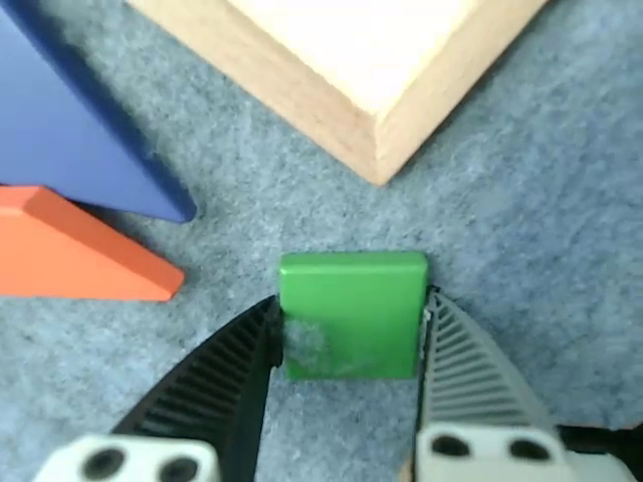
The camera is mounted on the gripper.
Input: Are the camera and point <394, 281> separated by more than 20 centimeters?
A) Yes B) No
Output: B) No
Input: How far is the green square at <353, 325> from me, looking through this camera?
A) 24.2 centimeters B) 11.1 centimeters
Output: B) 11.1 centimeters
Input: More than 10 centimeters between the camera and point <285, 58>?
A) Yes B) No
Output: B) No
